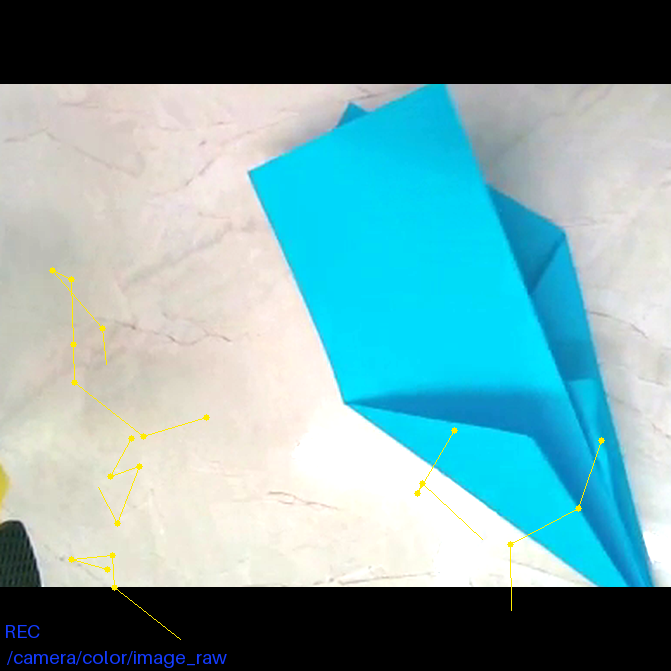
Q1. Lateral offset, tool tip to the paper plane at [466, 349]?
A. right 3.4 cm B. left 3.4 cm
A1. A. right 3.4 cm

